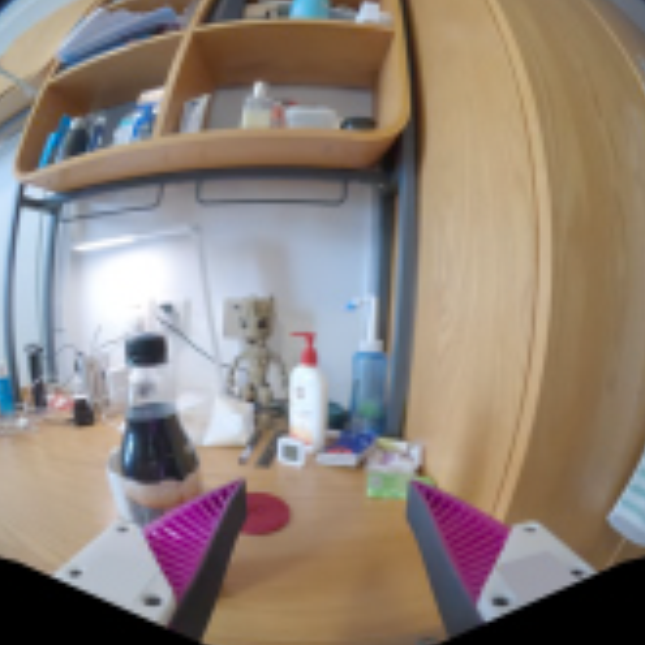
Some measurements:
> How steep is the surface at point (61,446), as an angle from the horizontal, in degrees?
approximately 0°
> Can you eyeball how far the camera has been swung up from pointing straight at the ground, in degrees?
approximately 83°
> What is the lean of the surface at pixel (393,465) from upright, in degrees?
approximately 87°
